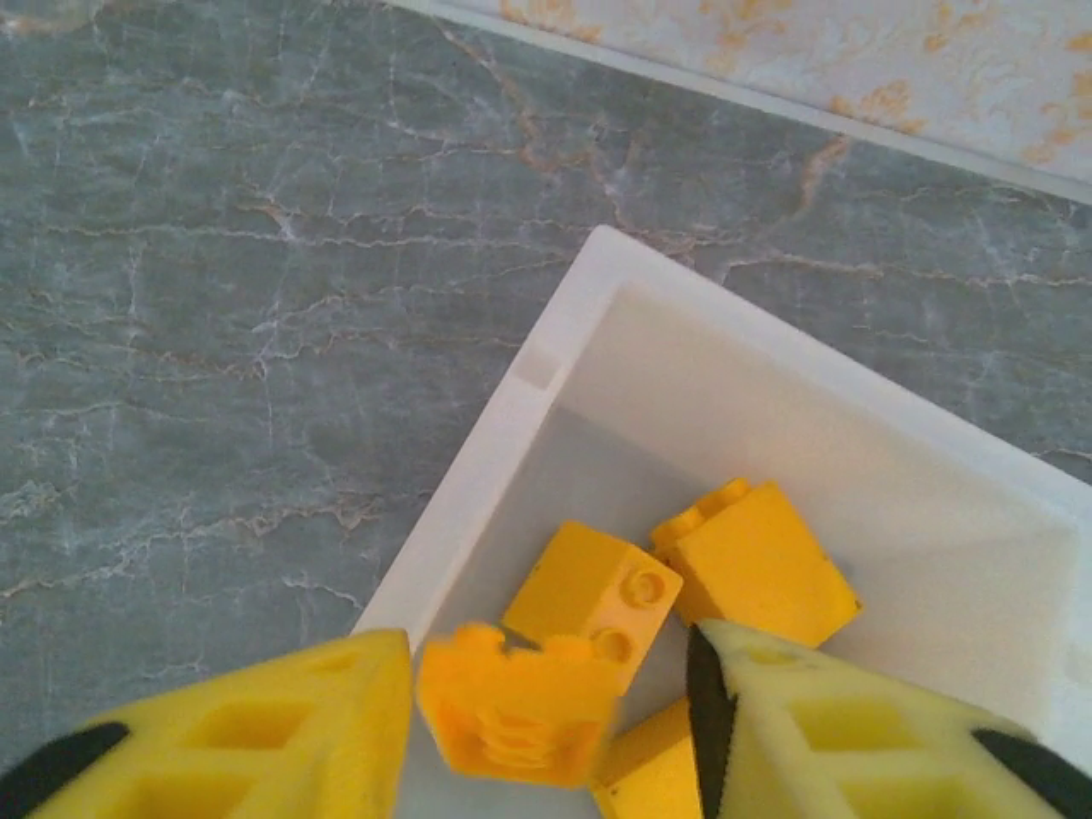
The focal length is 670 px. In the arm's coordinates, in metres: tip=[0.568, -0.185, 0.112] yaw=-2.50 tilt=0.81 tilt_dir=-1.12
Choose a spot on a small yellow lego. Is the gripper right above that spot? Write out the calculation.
Small yellow lego: pixel (748, 558)
Where the gripper would land: (535, 658)
Error right in the picture ≈ 0.060 m
Error up in the picture ≈ 0.022 m
Picture right, in the arm's axes = (cos(yaw), sin(yaw)) = (cos(-2.50), sin(-2.50)) = (-0.801, -0.598)
Picture up, in the arm's axes = (-sin(yaw), cos(yaw)) = (0.598, -0.801)
Move = error right * picture right + error up * picture up = 0.060 * (-0.801, -0.598) + 0.022 * (0.598, -0.801) = (-0.035, -0.054) m
Target = tip + move = (0.568, -0.185) + (-0.035, -0.054) = (0.533, -0.239) m
Distance to move = sqrt((-0.035)^2 + (-0.054)^2) = 0.064 m
Lined up (within 0.02 m)? 0.064 >= 0.02, so no
